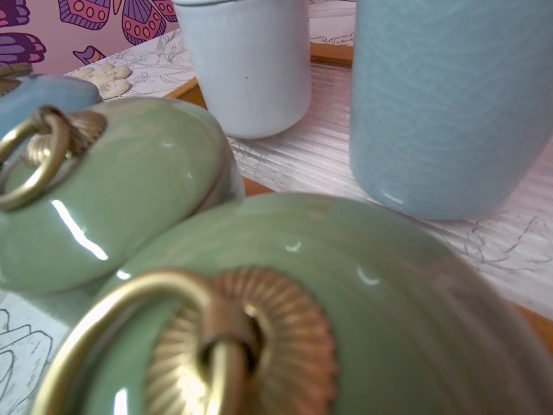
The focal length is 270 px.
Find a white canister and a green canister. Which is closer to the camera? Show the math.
White canister: pixel (244, 25), depth ≈ 13.3 cm
Green canister: pixel (404, 355), depth ≈ 4.9 cm
Compare the depths: 4.9 < 13.3
Closer: green canister
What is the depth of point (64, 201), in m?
0.060
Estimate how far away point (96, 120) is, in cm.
7.3
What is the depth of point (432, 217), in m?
0.124
